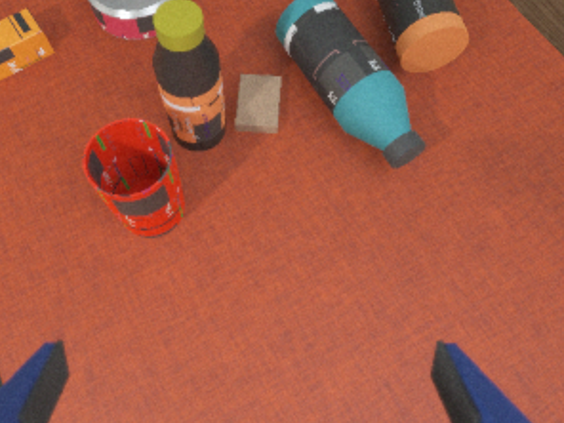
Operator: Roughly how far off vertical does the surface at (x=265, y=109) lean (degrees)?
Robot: 90 degrees.
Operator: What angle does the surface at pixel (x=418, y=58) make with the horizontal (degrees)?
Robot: 90 degrees.
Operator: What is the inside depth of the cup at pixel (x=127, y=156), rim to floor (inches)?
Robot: 3in.
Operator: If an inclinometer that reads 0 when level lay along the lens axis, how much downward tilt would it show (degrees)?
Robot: 68 degrees.
